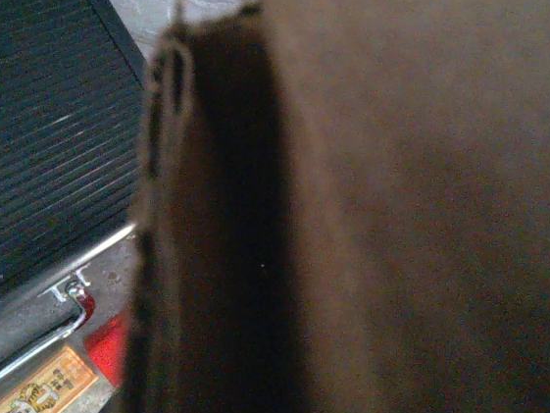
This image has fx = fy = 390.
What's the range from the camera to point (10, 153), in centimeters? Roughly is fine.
I'd estimate 18 cm.
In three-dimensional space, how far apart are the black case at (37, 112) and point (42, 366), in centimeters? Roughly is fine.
15 cm
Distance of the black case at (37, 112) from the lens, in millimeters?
Maybe 188 mm.
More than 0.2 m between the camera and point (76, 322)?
Yes.
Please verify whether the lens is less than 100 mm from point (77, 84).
No.
